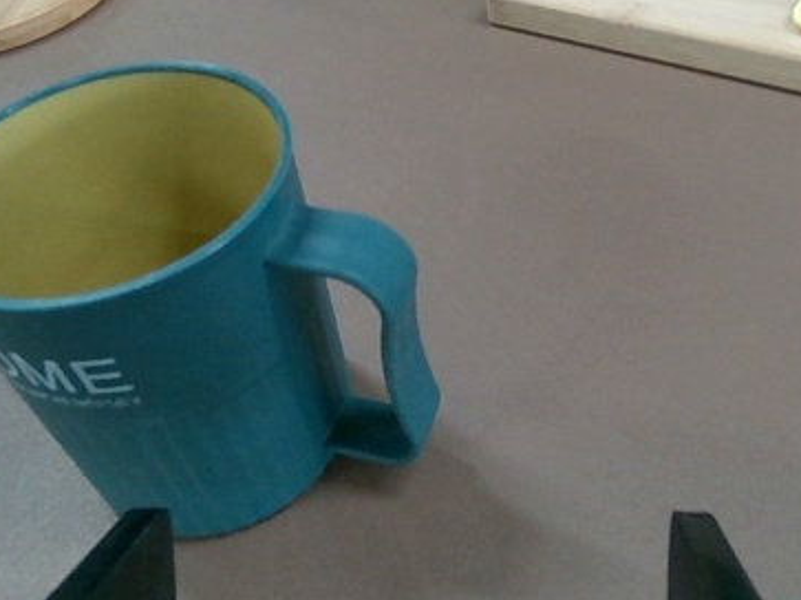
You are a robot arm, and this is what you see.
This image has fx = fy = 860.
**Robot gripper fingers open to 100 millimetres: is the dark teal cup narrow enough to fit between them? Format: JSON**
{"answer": true}

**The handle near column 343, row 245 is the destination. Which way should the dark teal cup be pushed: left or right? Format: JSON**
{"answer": "right"}

